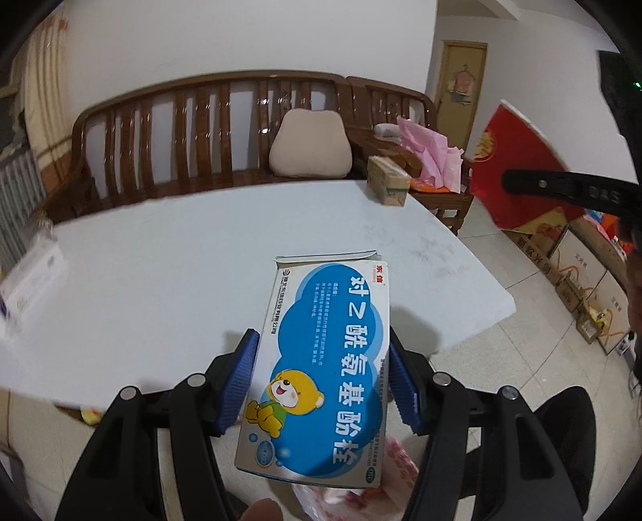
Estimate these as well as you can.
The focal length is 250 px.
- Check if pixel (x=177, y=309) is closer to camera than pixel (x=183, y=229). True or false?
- True
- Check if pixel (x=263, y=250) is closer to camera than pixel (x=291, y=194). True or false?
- True
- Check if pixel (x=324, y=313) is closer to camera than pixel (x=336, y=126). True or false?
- True
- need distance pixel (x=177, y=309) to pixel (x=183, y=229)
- Looks like 7.6 inches.
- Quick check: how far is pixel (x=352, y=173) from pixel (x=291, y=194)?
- Just about 31.1 inches.
